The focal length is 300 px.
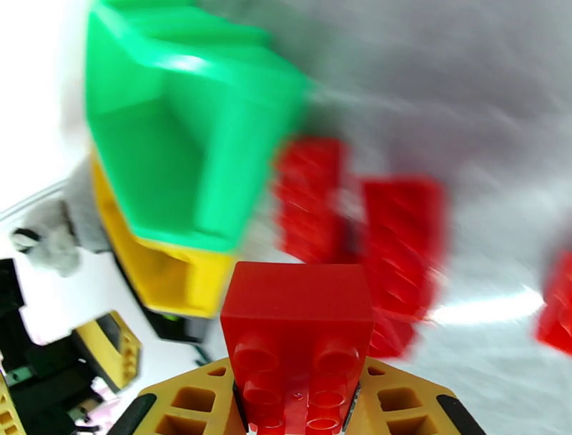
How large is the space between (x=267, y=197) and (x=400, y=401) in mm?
152

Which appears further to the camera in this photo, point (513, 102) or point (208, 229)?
point (208, 229)

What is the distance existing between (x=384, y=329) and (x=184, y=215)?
13.3 cm

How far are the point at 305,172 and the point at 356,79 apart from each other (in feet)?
0.16

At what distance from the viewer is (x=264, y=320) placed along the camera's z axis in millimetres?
56

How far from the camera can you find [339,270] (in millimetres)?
70

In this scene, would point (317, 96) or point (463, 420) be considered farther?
point (317, 96)

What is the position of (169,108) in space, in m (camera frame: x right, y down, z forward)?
(-0.112, -0.099, 0.238)

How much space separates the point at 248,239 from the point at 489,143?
18.2 cm

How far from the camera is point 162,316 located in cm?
35.6

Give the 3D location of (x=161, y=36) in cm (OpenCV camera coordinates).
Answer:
(-5.3, -7.2, 9.3)

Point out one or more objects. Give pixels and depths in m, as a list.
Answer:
- yellow bin (168, 275): 0.275 m

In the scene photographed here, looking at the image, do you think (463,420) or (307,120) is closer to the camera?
(463,420)

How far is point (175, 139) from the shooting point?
22.1 cm

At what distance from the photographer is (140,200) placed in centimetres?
17.4

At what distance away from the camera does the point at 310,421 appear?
6.9cm

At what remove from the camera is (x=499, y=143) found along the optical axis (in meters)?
0.09

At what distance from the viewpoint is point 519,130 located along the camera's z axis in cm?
8.1
